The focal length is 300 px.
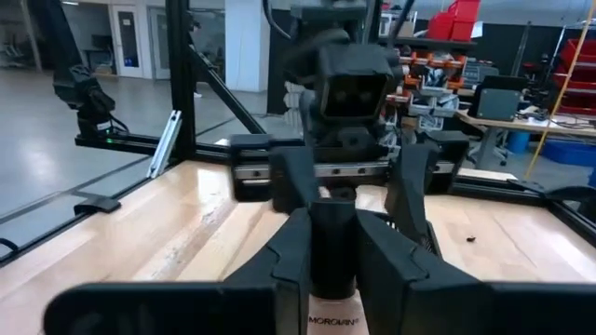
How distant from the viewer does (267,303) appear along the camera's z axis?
0.115 feet

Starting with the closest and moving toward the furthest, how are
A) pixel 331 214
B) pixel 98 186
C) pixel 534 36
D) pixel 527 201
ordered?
pixel 331 214 < pixel 527 201 < pixel 98 186 < pixel 534 36

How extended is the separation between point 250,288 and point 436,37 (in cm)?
221.6

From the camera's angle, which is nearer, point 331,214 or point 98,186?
point 331,214

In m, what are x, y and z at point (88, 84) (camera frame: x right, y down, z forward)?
(-0.448, -0.181, 0.631)

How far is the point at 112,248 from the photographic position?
360mm

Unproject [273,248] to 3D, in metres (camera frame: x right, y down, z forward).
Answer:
(-0.006, 0.019, 0.073)

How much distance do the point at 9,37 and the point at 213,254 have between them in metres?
5.900

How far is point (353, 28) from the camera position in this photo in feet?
0.794

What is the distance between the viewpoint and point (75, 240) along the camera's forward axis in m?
0.369

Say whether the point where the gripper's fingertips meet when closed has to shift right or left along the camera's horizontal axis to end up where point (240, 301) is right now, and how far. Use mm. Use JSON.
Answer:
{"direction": "left", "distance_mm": 17}

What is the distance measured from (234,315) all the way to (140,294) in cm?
1.1

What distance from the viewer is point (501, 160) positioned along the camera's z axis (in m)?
3.402

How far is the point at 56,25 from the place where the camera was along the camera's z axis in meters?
0.577

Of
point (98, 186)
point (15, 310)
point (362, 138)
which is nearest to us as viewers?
point (362, 138)

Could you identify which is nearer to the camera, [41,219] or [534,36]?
[41,219]

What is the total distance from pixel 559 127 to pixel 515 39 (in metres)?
2.417

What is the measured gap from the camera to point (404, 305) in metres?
0.060

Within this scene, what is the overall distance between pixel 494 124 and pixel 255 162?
207.7cm

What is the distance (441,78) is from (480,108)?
0.992ft

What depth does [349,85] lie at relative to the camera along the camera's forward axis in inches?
8.00

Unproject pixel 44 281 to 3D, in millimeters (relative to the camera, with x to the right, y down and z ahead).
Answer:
(-262, 115, 303)

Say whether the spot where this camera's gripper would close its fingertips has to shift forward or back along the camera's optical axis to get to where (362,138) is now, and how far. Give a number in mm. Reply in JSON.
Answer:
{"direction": "forward", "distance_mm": 114}

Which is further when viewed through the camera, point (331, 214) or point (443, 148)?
point (443, 148)

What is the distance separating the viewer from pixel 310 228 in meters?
0.089

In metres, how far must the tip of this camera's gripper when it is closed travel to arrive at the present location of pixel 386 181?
0.138

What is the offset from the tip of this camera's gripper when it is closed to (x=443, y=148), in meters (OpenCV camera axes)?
(0.098, -0.034, 0.116)
